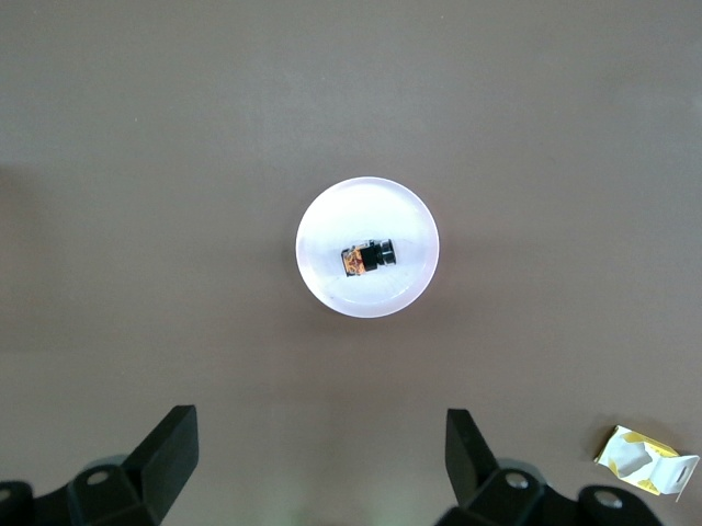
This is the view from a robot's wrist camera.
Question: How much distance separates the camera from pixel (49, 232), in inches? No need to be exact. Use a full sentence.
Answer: The camera is separated from pixel (49, 232) by 22 in.

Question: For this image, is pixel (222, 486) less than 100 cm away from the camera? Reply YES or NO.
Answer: YES

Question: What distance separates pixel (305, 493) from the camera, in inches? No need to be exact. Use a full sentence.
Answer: Pixel (305, 493) is at a depth of 26 in.

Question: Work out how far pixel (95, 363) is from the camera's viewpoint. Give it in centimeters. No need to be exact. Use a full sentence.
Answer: Pixel (95, 363) lies at roughly 60 cm from the camera.

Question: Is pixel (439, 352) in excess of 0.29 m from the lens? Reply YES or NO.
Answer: YES

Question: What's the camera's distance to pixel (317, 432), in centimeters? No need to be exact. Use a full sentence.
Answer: The z-distance from the camera to pixel (317, 432) is 63 cm.

